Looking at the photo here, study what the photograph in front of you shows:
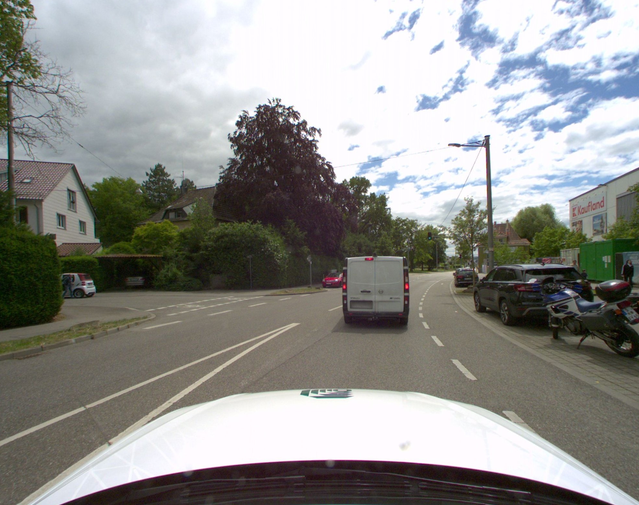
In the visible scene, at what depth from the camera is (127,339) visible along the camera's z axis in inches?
310

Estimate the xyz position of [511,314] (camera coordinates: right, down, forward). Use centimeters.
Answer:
(507, 163, 813)

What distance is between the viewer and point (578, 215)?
4705 cm

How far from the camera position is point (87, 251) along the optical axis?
27086 millimetres

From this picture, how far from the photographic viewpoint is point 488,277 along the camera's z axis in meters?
10.4

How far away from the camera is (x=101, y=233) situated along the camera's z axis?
4626 cm

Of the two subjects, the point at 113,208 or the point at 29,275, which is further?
the point at 113,208

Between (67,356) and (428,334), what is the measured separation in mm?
7858

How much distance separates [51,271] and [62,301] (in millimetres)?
1149

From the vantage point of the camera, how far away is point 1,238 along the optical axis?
9.81 m

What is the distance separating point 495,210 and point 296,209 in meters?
18.4

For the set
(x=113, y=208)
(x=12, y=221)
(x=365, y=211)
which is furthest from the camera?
(x=365, y=211)

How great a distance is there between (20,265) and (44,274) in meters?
0.68

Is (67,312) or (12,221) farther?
(67,312)

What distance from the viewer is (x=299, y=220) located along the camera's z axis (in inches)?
1257

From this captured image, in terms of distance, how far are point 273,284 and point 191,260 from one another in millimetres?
8446

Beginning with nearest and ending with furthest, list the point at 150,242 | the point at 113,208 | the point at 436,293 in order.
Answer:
the point at 436,293 → the point at 150,242 → the point at 113,208

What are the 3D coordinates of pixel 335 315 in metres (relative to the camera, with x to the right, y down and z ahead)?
(0.55, 2.12, 10.56)

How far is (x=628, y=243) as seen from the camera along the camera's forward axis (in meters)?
20.1

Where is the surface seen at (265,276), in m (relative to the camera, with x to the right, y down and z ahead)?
(-4.59, 2.01, 26.59)

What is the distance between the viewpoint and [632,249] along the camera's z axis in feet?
65.5

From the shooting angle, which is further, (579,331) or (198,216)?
(198,216)

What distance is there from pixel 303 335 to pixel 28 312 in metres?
9.41
